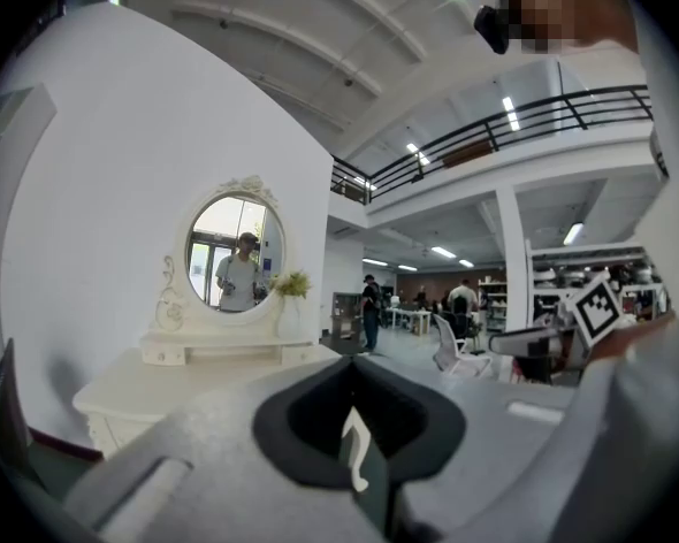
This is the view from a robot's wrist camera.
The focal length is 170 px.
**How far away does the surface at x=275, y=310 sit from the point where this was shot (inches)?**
35.8 inches.

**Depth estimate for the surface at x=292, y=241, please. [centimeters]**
Looks like 100.9 centimeters.

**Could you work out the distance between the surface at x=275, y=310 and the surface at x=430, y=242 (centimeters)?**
Looks like 512.9 centimeters.

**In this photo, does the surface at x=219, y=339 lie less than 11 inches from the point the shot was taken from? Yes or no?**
No.

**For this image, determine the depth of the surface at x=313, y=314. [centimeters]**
107.5 centimeters from the camera.

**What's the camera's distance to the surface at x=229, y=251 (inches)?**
Roughly 33.2 inches from the viewpoint.

